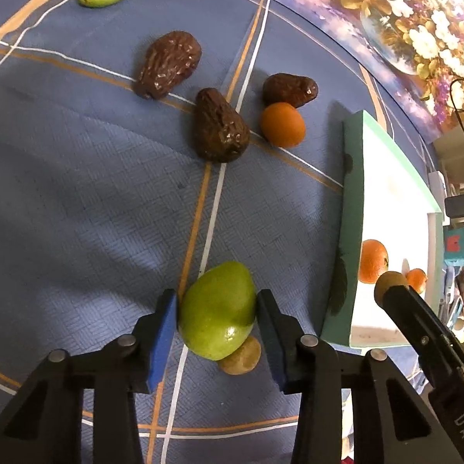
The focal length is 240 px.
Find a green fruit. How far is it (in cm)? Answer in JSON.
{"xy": [218, 307], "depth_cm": 10.4}
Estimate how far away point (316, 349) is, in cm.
6.7
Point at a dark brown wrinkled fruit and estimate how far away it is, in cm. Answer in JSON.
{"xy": [172, 58], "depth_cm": 11.9}
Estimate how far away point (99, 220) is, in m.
0.118
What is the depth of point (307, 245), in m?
0.172
